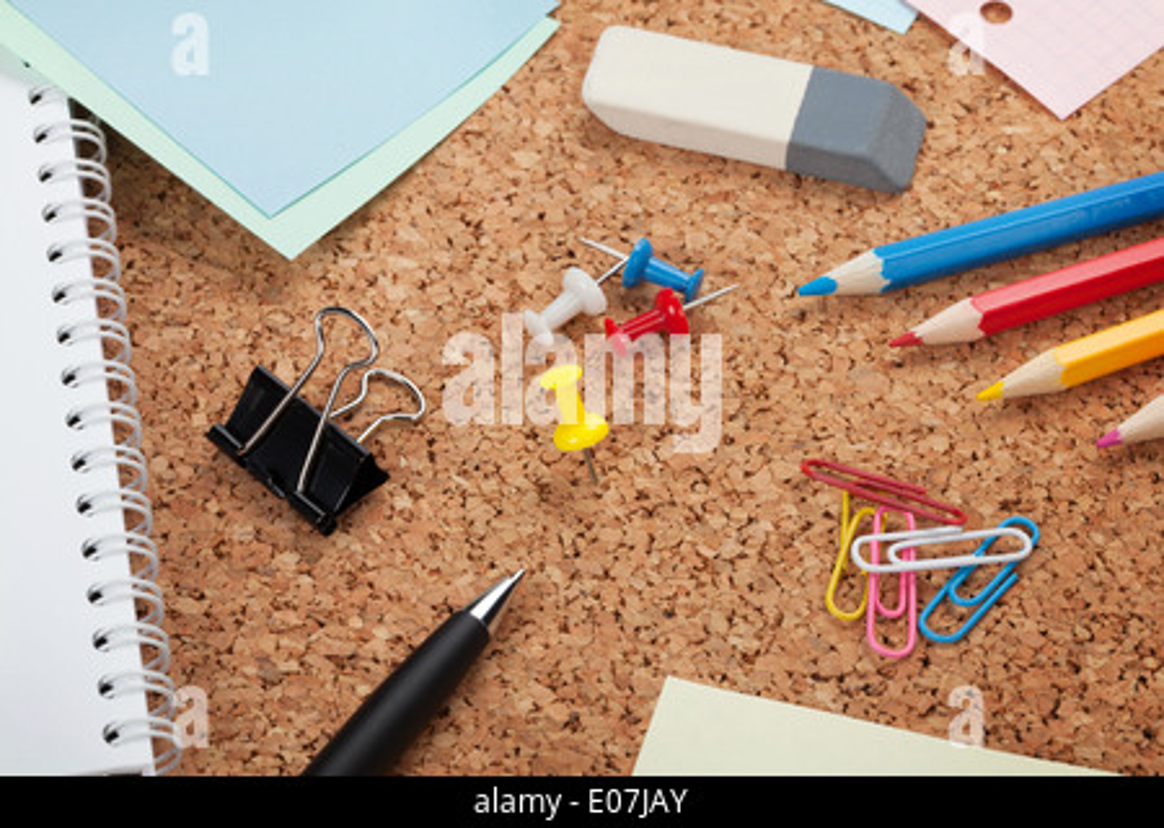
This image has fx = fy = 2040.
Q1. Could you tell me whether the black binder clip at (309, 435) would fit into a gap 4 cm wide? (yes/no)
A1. Yes

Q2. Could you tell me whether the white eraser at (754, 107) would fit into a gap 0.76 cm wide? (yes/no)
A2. No

